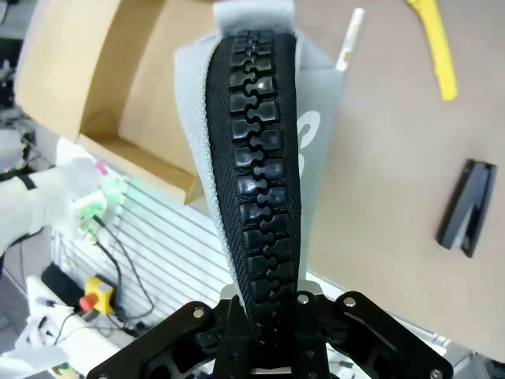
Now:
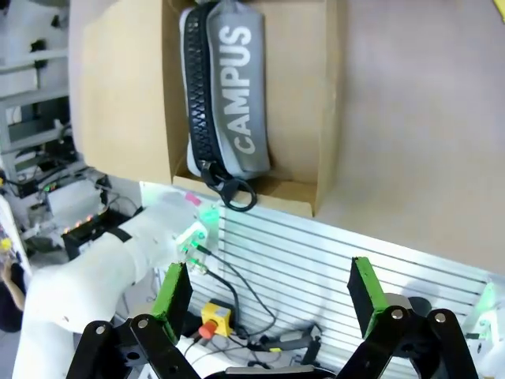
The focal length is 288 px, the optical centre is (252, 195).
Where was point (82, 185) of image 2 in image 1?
[9, 134]
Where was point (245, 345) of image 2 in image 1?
[122, 327]
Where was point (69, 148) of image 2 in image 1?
[8, 93]
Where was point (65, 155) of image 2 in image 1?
[2, 99]
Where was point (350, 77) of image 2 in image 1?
hidden
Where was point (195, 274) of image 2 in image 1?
[86, 244]
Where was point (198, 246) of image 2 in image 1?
[94, 216]
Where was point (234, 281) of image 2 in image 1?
[121, 260]
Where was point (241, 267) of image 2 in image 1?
[130, 247]
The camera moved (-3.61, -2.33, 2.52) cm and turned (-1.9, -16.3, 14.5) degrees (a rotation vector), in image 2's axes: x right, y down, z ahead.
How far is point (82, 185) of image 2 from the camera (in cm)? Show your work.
Same point in image 1: (9, 134)
Lens distortion: too large to triangulate
Depth by eye ≈ 199.2 cm
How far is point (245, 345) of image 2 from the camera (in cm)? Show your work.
Same point in image 1: (122, 327)
Lens distortion: too large to triangulate
Depth by eye ≈ 73.5 cm
